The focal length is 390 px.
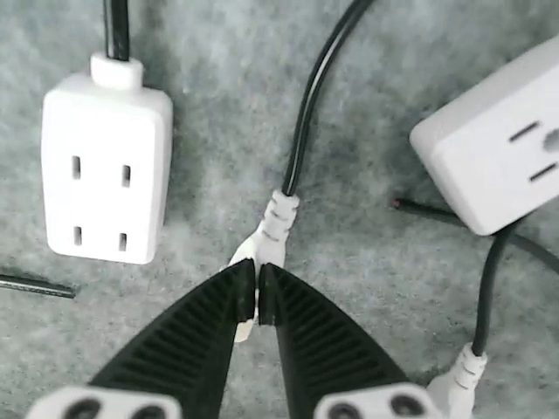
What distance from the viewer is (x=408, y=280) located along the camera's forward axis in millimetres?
141

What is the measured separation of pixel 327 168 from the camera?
0.393 ft

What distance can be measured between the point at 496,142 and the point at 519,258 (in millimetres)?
61

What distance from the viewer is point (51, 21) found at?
0.336ft

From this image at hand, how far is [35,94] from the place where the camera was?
113mm

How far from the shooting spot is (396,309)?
0.15 meters

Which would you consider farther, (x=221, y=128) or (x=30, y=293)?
(x=30, y=293)

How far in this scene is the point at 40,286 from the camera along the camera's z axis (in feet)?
0.49

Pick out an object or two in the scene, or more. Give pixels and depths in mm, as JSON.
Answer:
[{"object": "small white two-prong plug", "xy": [266, 238], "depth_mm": 129}, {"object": "white two-socket outlet block", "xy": [107, 179], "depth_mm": 101}]

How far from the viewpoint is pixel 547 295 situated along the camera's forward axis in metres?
0.14

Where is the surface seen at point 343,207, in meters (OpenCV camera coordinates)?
(0.018, -0.001, 0.127)

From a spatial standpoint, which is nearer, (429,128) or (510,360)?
(429,128)

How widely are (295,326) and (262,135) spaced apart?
0.06 meters

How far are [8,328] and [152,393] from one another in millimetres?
129

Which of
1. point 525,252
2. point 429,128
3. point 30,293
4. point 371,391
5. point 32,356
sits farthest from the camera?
point 32,356

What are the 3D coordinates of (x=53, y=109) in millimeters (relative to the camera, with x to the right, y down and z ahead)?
(-55, -24, 93)

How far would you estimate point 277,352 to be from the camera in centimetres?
16.5

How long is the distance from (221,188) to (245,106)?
0.092 ft
